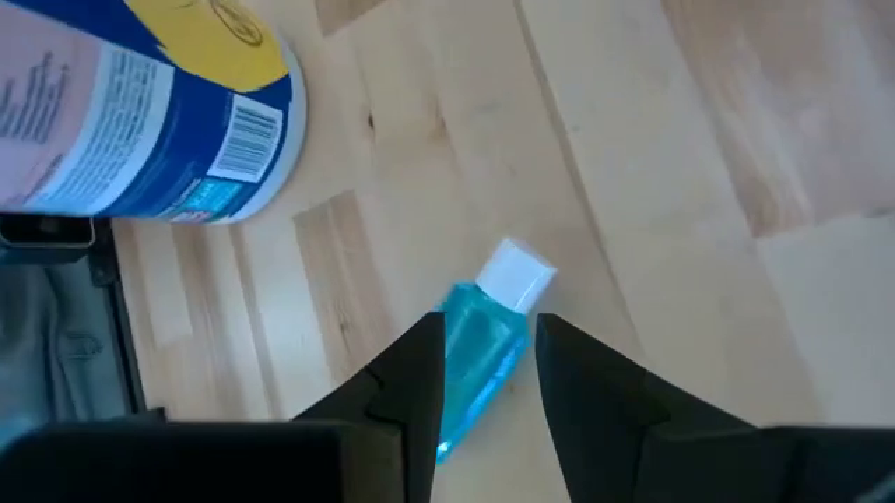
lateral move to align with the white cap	1.2 centimeters right
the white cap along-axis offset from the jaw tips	4.0 centimeters
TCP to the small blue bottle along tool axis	3.8 centimeters
